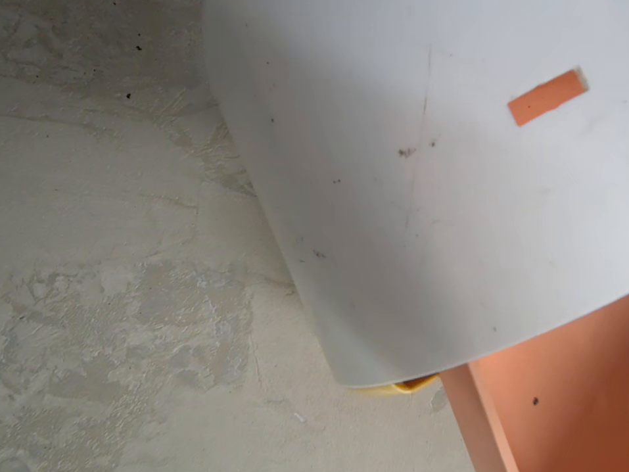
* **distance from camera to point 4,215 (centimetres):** 31.1
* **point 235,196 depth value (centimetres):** 34.2
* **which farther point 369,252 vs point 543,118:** point 369,252
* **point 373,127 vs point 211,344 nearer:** point 373,127
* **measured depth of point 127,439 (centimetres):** 29.1
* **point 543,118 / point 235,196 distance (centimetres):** 25.3
